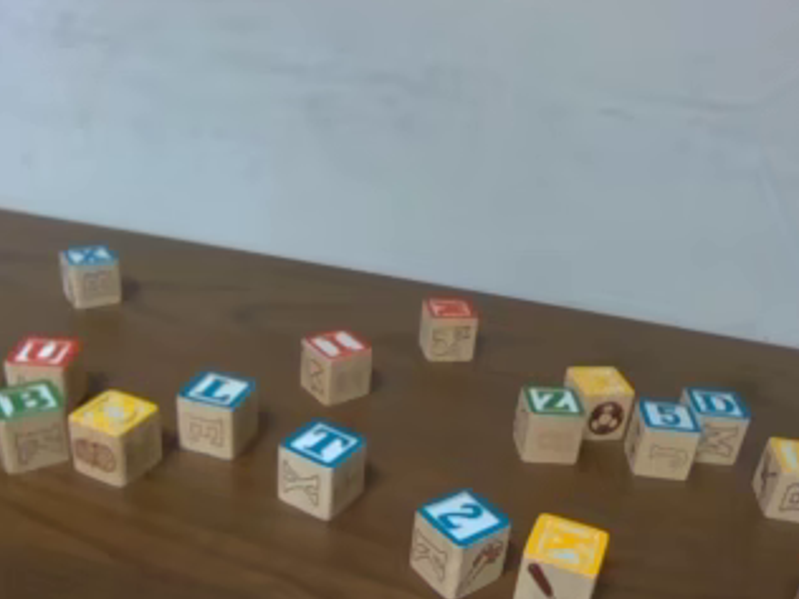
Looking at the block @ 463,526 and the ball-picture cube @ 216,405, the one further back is the ball-picture cube.
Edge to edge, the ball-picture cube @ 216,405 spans 0.04 metres.
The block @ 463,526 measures 0.04 metres across.
